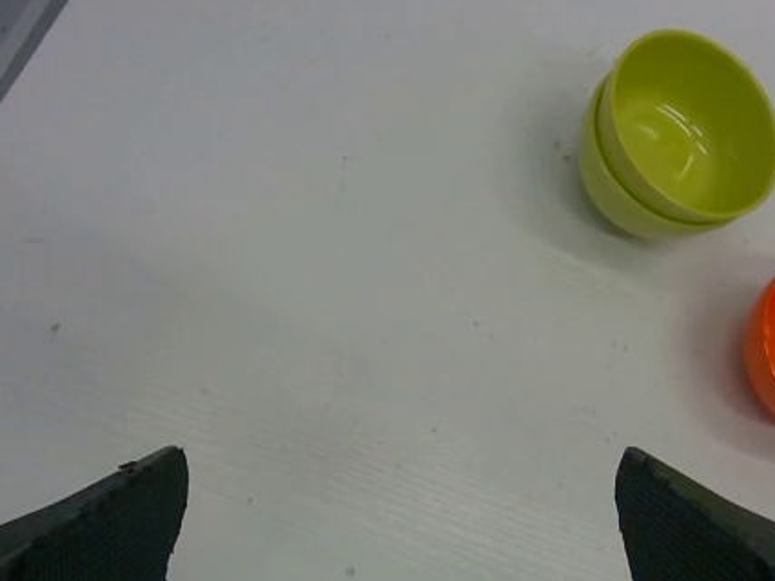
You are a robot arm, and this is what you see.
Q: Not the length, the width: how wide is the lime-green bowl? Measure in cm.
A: ~11.3 cm
